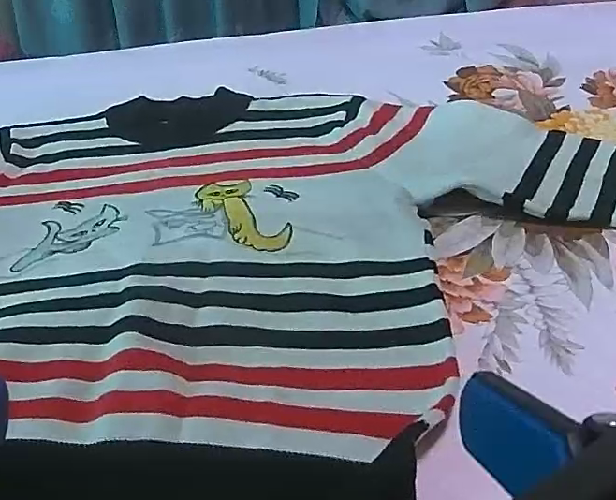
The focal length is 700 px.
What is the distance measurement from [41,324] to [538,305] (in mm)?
337

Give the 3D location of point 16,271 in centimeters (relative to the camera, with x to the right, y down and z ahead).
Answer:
(-22.3, 1.8, 50.5)

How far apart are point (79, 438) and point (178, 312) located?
115mm

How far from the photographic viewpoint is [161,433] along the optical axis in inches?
14.67

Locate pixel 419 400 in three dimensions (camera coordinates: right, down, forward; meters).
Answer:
(0.064, 0.085, 0.389)

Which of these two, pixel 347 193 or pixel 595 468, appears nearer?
pixel 595 468

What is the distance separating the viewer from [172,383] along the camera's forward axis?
1.320 feet

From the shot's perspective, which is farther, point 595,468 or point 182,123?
point 182,123

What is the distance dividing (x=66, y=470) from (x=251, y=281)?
0.618ft

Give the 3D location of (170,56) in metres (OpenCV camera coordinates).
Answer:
(-0.171, -0.243, 0.845)

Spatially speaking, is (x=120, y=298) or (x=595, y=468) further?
(x=120, y=298)

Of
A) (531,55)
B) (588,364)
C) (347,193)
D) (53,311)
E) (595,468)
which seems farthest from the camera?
(531,55)

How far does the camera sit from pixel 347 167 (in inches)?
23.53

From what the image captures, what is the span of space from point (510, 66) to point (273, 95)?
277 mm

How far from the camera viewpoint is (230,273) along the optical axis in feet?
1.61

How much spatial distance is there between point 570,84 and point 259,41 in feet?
1.28

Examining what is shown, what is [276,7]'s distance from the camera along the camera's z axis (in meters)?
1.80

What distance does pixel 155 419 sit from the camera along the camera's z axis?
0.38 metres

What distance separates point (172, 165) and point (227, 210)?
0.328 feet

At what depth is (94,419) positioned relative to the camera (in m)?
0.38

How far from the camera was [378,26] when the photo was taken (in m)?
0.88

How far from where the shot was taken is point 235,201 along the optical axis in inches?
22.24

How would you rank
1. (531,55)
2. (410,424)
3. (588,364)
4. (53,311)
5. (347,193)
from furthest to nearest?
(531,55)
(347,193)
(53,311)
(588,364)
(410,424)
